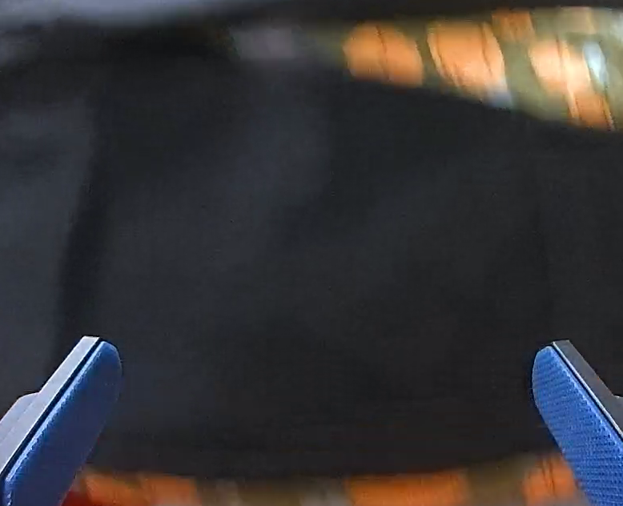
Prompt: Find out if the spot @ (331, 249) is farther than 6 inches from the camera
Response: yes

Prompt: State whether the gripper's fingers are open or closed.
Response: Open

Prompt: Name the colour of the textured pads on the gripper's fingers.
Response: The pads are blue.

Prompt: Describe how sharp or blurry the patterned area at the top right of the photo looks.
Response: Blurry and out of focus

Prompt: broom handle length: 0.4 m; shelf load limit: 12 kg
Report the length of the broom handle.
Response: The broom handle is 0.4 m long.

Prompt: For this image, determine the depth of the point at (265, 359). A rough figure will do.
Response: 8 inches

